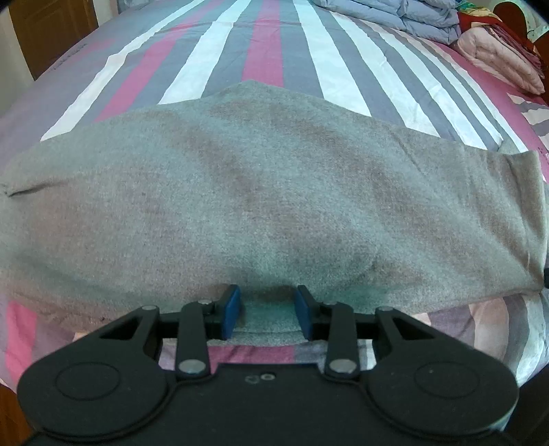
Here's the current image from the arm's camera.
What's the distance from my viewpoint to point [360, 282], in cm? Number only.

14.5

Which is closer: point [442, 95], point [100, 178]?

point [100, 178]

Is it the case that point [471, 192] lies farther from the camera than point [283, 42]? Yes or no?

no

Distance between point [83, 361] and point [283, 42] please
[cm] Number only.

48.9

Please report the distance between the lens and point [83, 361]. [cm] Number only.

5.1

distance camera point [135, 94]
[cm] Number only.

27.2

